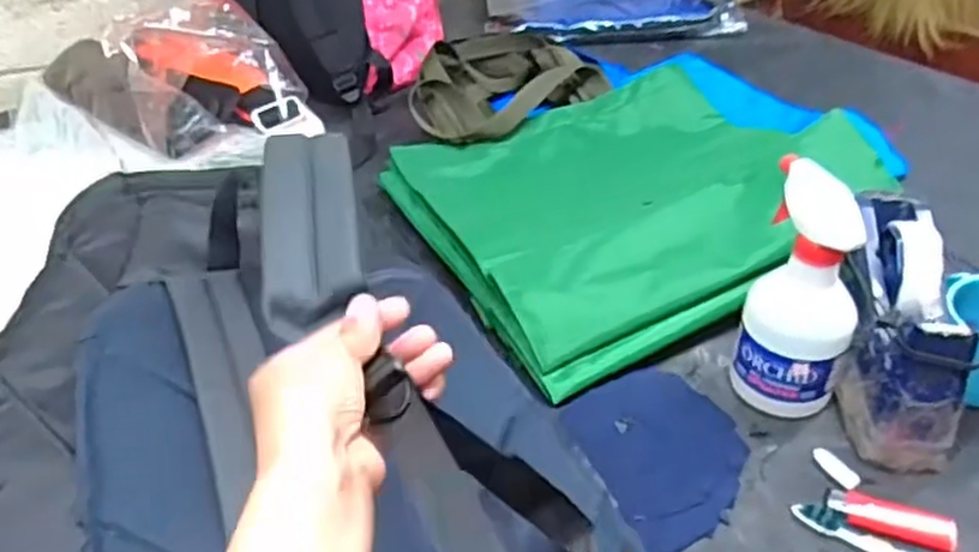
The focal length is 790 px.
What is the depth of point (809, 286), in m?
0.551
